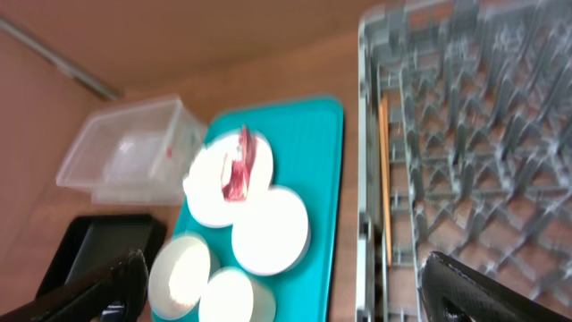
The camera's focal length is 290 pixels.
The gap between the jaw tips and the wooden stick is about 393 mm.
